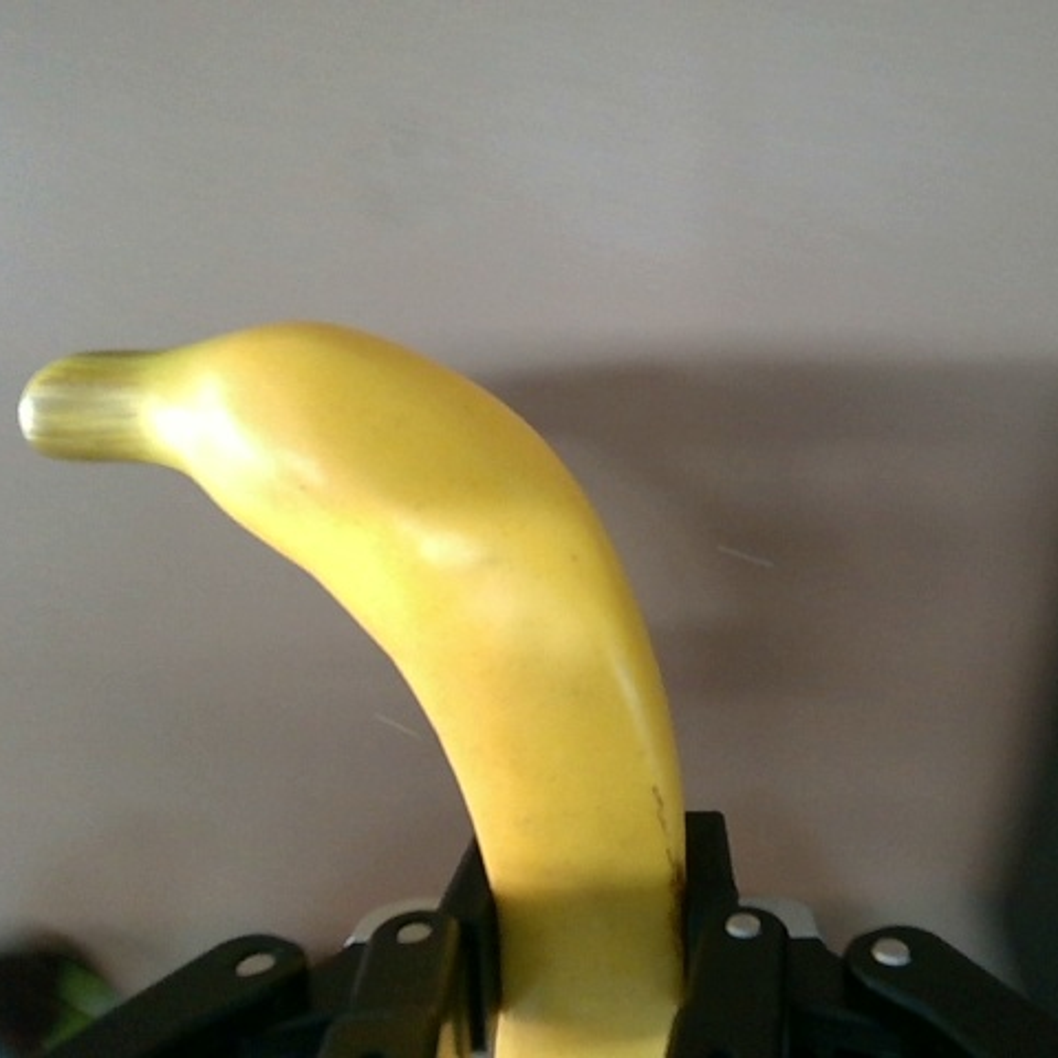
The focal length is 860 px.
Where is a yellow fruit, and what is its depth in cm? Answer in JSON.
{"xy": [349, 450], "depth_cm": 10.9}
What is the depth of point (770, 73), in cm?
24.1
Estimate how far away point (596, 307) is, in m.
0.265
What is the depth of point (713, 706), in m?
0.309
